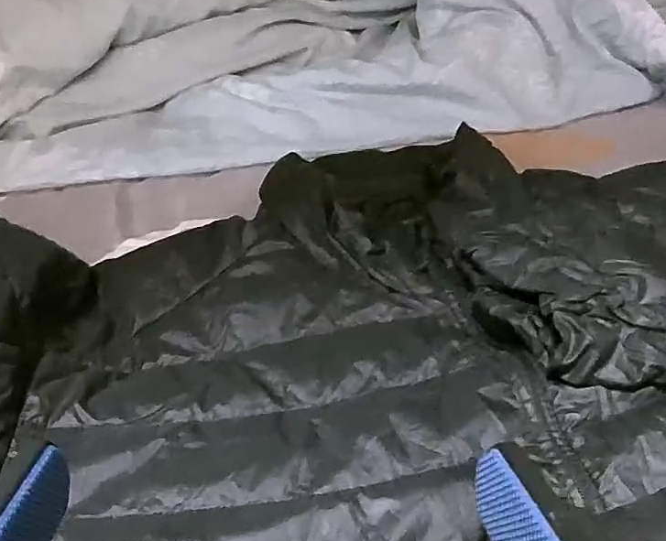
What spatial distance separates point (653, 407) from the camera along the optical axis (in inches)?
7.52

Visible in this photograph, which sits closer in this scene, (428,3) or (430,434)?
(430,434)

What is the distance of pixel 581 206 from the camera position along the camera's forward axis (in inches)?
10.65

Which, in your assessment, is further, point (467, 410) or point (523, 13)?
point (523, 13)

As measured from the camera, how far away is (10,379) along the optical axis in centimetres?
18.8

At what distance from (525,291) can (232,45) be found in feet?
1.34

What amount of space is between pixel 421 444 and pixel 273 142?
12.68 inches

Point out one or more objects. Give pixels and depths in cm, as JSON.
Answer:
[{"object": "crumpled light blue duvet", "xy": [106, 28], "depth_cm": 47.7}, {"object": "dark quilted puffer jacket", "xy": [362, 375], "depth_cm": 22.1}]

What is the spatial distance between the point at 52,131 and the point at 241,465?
421 mm

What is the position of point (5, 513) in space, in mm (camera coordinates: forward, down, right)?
(78, 42, -55)

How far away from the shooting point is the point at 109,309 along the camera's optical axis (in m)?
0.27

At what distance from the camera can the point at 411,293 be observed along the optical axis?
0.27m

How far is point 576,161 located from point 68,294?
38.5 cm

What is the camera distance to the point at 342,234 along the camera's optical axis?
0.29 m

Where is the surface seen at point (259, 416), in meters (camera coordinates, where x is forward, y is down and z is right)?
(0.202, 0.054, -0.027)

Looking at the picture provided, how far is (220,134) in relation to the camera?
1.513 feet

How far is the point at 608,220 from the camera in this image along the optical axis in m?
0.26

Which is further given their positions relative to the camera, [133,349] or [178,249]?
[178,249]
